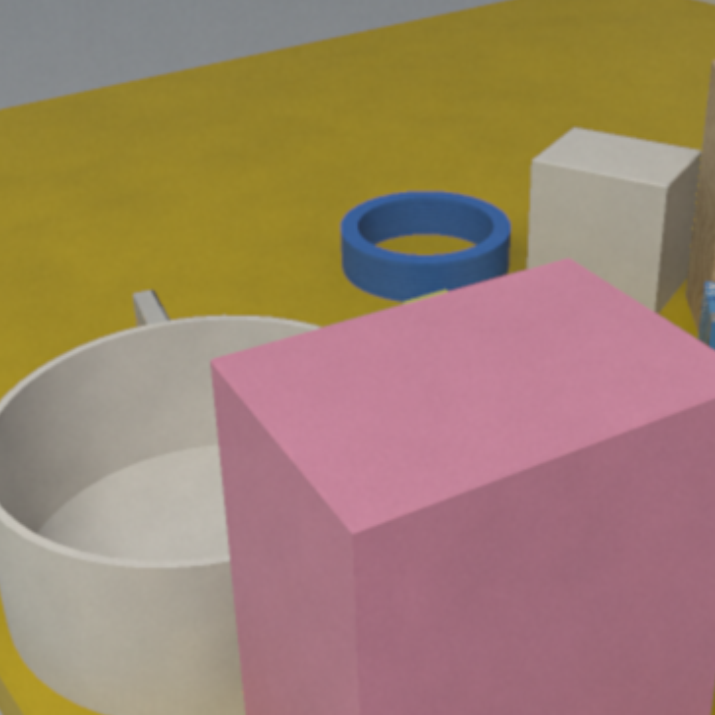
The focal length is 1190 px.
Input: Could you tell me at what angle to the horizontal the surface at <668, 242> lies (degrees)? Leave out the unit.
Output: 90
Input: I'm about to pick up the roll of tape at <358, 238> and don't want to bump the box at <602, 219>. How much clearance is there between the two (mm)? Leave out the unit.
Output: 16
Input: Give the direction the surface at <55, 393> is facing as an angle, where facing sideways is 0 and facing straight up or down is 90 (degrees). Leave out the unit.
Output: 0
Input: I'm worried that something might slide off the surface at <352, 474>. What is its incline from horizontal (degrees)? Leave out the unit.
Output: 0
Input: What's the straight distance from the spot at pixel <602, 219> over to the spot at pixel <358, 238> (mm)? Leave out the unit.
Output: 133
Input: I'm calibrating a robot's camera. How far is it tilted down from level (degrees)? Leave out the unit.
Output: 31
